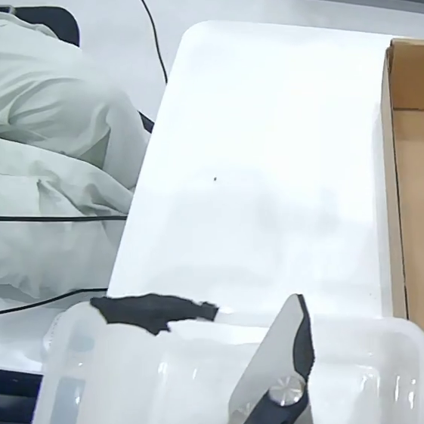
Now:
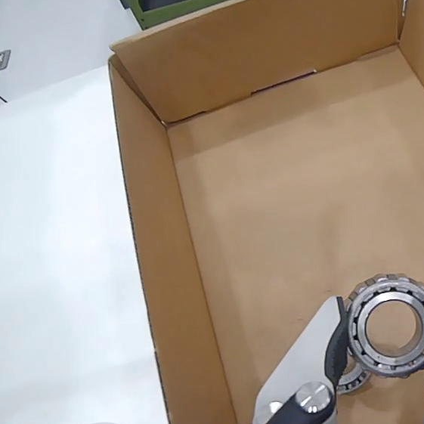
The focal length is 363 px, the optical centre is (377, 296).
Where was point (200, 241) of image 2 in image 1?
[396, 210]
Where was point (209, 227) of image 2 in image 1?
[405, 202]
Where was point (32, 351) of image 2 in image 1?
[242, 243]
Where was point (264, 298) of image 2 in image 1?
out of view
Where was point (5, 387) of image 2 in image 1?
[213, 262]
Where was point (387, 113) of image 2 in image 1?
out of view
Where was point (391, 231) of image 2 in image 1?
out of view
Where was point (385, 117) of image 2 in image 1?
out of view
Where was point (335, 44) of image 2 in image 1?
out of view
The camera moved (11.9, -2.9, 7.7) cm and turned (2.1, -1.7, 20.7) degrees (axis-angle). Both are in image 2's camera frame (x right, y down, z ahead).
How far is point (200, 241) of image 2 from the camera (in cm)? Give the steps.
Same point in image 1: (396, 210)
Lens distortion: small
Corrected for the turn = (396, 210) rotated by (-2.1, 1.7, -20.7) degrees = (377, 221)
Parallax in x = 377 - 200 = 177 px
Pixels from centre = 377 - 377 = 0 px
Depth = (focal length × move right - pixels from centre × move ahead) / parallax = (363 × 11.9 - 0 × 7.7) / 177 = (4319.7 - 0) / 177 = 4319.7 / 177 = 24.4 cm
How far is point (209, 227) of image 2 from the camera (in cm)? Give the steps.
Same point in image 1: (405, 202)
Lens distortion: small
Corrected for the turn = (405, 202) rotated by (-2.1, 1.7, -20.7) degrees = (383, 210)
Parallax in x = 383 - 209 = 174 px
Pixels from centre = 383 - 377 = 6 px
Depth = (focal length × move right - pixels from centre × move ahead) / parallax = (363 × 11.9 - 6 × 7.7) / 174 = (4319.7 - 46.2) / 174 = 4273.5 / 174 = 24.6 cm
